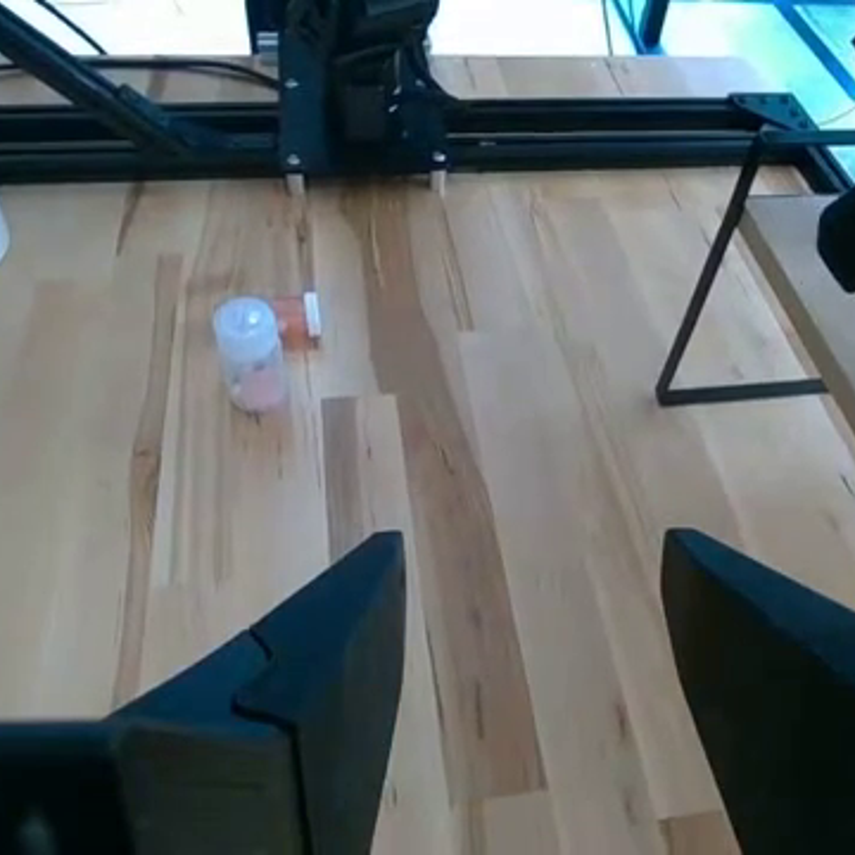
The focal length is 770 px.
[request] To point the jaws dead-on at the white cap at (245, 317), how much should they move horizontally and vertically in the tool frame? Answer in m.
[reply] Left by 0.134 m / down by 0.033 m.
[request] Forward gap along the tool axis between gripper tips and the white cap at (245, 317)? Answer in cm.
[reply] Roughly 31.1 cm.
